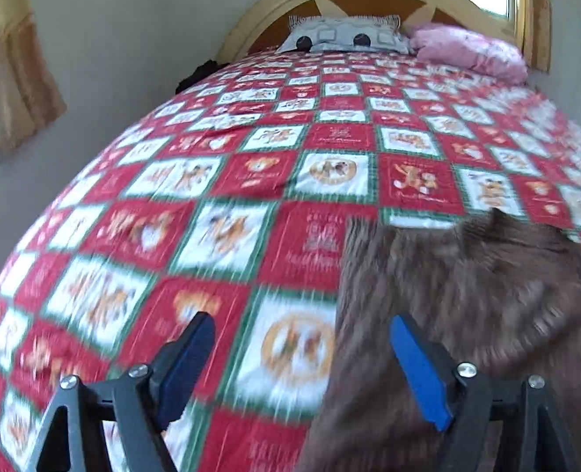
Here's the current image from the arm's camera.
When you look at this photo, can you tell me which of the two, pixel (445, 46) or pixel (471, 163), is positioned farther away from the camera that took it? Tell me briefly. pixel (445, 46)
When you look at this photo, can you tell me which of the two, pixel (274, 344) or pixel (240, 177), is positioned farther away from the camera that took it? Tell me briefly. pixel (240, 177)
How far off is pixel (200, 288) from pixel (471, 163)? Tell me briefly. About 338mm, straight-line.
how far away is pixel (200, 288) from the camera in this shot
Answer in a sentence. The depth is 203mm.
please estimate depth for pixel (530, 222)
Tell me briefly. 200mm.
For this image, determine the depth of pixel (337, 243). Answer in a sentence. Pixel (337, 243) sits about 215mm away.
